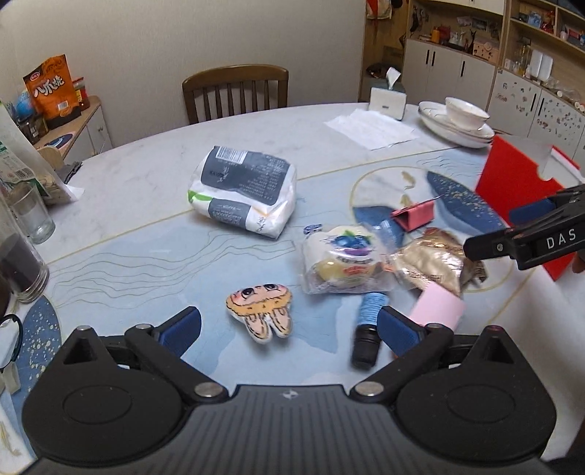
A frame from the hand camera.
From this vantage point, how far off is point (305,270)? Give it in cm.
23.4 cm.
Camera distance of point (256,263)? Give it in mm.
268 mm.
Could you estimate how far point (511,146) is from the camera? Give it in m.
0.277 m.
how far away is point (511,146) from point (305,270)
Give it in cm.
34.9 cm.
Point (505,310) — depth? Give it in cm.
21.9 cm.
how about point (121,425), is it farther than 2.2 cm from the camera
Yes.
